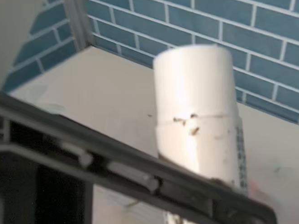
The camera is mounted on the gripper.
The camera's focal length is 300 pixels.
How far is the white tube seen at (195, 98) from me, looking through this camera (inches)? 3.2 in
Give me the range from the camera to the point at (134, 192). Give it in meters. 0.069 m
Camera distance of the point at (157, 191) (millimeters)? 71 mm
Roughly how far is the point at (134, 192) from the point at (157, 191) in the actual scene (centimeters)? 0.5 cm
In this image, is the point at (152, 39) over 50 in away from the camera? no
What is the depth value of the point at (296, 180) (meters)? 0.437 m
